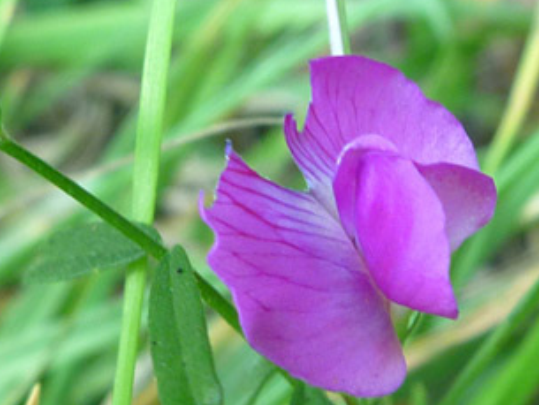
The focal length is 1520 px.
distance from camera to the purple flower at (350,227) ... 10 cm
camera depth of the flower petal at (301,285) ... 10 cm
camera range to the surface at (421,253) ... 9 cm
